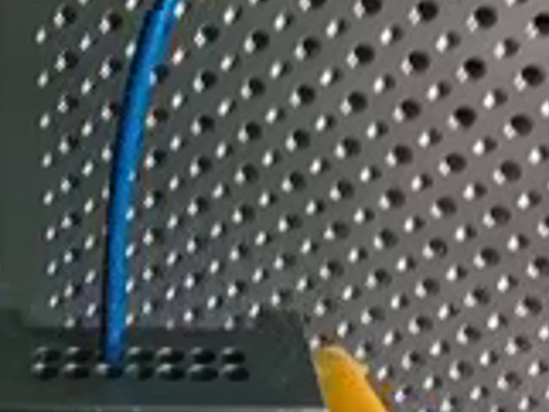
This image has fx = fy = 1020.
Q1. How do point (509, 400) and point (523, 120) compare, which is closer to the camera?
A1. point (523, 120)

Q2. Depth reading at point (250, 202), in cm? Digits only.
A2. 44.4

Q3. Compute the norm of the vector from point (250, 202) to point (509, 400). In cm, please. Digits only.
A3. 14.4

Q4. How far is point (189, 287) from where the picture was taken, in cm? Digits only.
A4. 47.4

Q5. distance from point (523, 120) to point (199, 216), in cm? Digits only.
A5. 13.8

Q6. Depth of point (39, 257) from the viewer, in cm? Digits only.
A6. 48.3

